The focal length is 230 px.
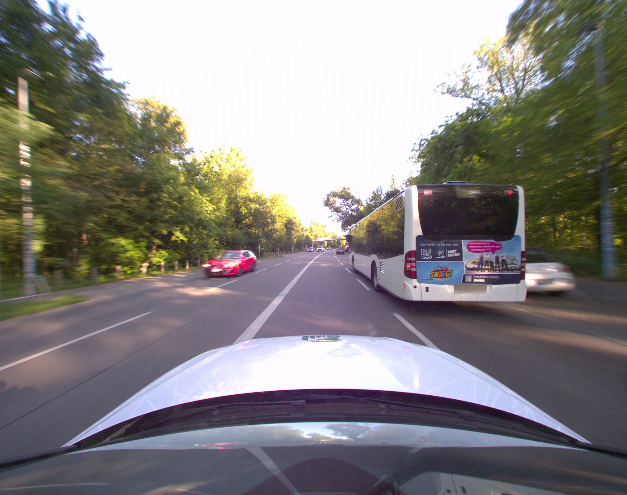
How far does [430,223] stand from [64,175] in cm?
1019

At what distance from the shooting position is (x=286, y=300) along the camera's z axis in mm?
6913

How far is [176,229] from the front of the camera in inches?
662

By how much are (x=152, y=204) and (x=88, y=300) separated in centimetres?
1104

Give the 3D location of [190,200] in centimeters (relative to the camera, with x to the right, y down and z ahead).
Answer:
(-927, -330, 1710)

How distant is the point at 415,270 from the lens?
446 cm

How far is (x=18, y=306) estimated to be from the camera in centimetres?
627

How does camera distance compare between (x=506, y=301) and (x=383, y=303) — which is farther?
(x=383, y=303)

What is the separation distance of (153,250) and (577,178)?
25173mm

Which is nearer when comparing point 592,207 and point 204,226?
point 592,207

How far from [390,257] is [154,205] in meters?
17.3

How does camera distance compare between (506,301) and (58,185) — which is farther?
(58,185)

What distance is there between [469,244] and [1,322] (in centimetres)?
1016

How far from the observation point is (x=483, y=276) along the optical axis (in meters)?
4.27

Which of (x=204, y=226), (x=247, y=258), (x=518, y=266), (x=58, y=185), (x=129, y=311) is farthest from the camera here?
(x=204, y=226)

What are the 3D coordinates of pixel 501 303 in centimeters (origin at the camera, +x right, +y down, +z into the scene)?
(333, 103, 425)

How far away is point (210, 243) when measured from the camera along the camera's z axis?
23806 millimetres

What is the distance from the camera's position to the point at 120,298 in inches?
306

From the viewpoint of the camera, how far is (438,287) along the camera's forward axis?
4.27 meters

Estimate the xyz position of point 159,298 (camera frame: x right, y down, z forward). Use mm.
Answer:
(-5065, 1650, 7487)

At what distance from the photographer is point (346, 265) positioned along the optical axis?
19389 mm

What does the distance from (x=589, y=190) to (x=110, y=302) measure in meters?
18.8

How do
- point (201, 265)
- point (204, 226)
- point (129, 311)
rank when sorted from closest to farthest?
point (129, 311) → point (204, 226) → point (201, 265)
